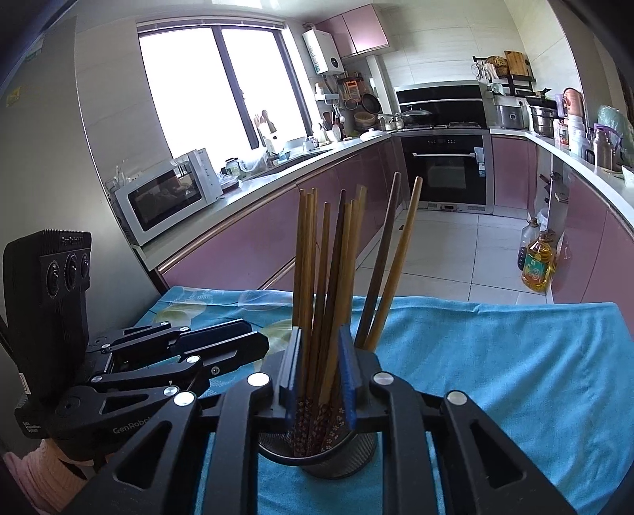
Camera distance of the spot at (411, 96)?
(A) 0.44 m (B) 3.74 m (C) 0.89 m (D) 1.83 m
(D) 1.83 m

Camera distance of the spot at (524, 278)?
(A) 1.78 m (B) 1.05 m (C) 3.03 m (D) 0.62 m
(B) 1.05 m

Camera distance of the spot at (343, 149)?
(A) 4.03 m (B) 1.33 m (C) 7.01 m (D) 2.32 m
(B) 1.33 m

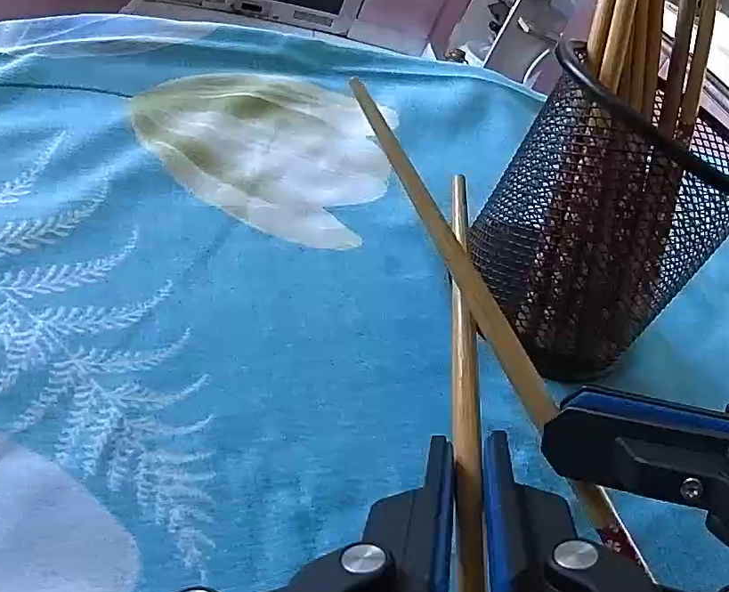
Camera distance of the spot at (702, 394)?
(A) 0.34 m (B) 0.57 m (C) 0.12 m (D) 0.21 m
(D) 0.21 m

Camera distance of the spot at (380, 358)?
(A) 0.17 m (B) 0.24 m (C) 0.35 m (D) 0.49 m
(A) 0.17 m

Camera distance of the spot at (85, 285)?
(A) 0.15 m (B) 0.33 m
(A) 0.15 m

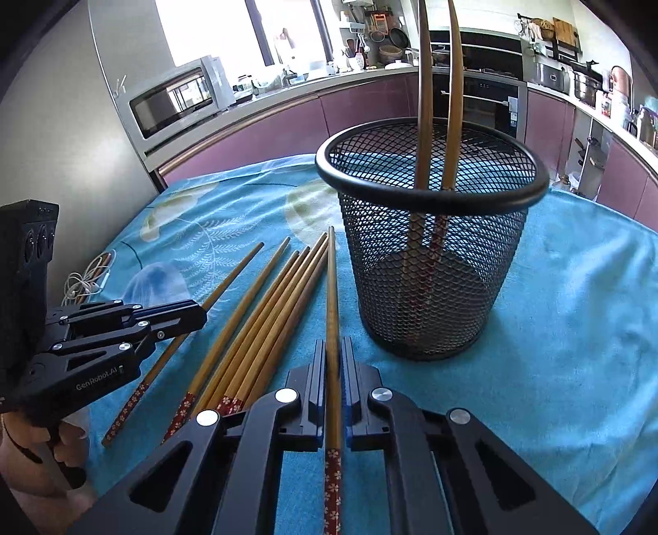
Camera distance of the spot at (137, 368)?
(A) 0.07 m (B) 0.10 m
(B) 0.10 m

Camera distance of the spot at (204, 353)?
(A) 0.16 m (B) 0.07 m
(A) 0.16 m

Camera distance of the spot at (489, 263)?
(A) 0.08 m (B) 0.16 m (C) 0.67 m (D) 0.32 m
(A) 0.08 m

